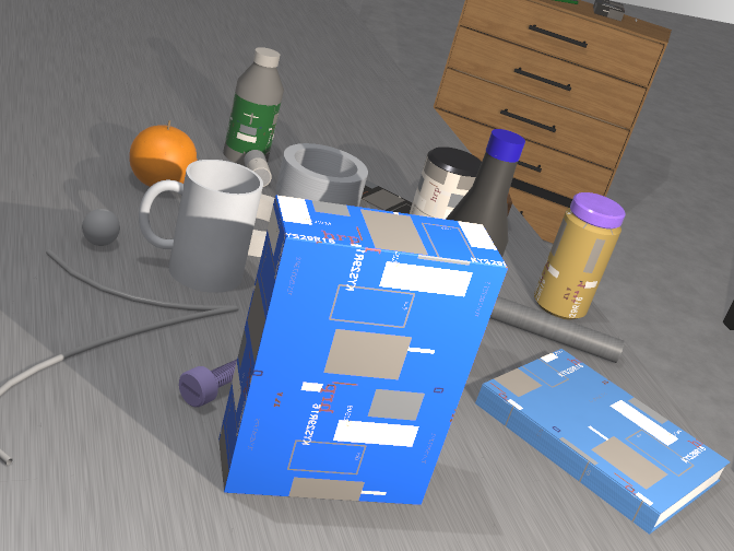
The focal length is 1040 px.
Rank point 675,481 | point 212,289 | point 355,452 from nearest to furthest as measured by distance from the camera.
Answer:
point 355,452 → point 675,481 → point 212,289

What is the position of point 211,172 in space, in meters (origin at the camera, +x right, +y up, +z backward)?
(-0.151, 0.100, -1.004)

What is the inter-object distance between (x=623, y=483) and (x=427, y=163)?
1.362ft

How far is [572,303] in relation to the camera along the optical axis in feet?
3.653

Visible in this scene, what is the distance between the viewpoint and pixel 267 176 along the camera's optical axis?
1216 millimetres

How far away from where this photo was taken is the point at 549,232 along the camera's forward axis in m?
2.862

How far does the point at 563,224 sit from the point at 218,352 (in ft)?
1.326

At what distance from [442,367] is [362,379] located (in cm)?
5.8

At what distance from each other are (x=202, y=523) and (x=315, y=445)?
96mm

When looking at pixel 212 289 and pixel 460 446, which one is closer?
pixel 460 446

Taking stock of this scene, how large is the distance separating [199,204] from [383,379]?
30.8 cm

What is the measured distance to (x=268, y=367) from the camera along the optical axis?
2.324 feet

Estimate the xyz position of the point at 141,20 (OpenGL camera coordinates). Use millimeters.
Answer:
(-359, 406, -1643)

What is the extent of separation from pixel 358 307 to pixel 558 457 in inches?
11.50

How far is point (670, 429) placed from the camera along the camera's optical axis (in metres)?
0.948

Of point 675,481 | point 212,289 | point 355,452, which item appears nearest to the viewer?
point 355,452

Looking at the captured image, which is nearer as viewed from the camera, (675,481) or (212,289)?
(675,481)

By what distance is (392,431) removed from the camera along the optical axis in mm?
759

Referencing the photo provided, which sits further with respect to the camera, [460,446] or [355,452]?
[460,446]

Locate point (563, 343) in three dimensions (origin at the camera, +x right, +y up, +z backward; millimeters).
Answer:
(202, -70, -1073)

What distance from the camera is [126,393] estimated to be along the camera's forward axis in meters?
0.831

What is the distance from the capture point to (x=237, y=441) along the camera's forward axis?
0.737 meters

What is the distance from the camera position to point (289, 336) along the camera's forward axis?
2.290 feet
